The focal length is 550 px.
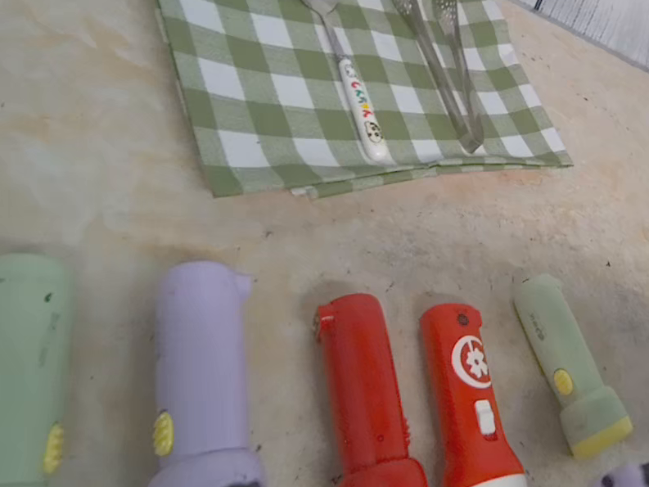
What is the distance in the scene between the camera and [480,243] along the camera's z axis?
0.408 meters

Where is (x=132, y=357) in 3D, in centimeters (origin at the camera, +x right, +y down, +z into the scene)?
(-8.0, 4.7, 30.2)

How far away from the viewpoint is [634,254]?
47.7 centimetres

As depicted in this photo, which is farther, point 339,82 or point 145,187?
point 339,82

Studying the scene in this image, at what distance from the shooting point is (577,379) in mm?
345

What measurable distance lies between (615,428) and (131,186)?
1.034ft

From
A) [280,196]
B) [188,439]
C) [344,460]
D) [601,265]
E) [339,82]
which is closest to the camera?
[188,439]

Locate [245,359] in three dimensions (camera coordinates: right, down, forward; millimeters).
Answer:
(-32, 51, 294)

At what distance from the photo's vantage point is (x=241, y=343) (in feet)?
0.969

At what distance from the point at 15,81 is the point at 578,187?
0.415 m

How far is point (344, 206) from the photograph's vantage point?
0.380 m

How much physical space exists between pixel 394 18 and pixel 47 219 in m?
0.283

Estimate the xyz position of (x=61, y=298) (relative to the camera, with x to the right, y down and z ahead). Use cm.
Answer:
(-10.0, 1.9, 27.9)

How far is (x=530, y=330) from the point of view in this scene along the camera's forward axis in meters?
0.371

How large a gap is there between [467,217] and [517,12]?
29.5cm

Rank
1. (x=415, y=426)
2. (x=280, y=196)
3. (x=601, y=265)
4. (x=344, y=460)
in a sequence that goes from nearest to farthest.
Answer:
1. (x=344, y=460)
2. (x=415, y=426)
3. (x=280, y=196)
4. (x=601, y=265)

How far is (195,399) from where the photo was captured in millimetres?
268

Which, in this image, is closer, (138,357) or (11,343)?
(11,343)

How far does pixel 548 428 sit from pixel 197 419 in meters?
0.228

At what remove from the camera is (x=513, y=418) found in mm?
356

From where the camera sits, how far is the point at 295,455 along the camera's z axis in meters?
0.305

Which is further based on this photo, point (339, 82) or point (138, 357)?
point (339, 82)
